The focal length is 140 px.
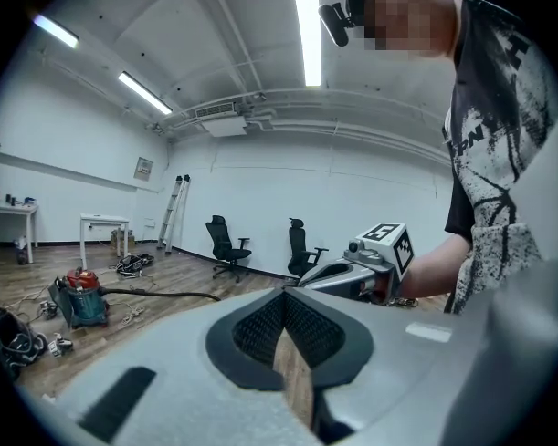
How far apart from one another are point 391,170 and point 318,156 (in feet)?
4.982

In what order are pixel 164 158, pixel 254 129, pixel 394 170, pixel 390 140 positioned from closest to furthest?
pixel 390 140
pixel 394 170
pixel 254 129
pixel 164 158

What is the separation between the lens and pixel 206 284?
185.4cm

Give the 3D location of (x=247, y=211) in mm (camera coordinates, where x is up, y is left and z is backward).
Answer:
(236, 635, -2705)

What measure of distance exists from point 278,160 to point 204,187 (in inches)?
71.13

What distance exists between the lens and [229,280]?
7.014ft

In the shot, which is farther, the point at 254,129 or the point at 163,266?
the point at 254,129

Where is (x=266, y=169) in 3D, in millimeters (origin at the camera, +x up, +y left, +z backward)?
(1084, 258, -2667)

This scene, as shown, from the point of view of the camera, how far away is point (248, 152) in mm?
2761

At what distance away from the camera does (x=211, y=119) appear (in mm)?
2223

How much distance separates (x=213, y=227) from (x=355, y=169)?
289.5cm

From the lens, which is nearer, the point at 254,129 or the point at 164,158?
the point at 254,129

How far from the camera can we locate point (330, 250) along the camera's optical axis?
2.374 meters

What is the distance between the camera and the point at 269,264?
2.577 metres

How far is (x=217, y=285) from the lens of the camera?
1.882 m

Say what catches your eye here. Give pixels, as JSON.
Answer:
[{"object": "vacuum cleaner", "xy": [78, 299]}]

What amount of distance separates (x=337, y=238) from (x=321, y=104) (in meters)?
2.420

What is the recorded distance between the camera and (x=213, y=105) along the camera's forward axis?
196.3 cm
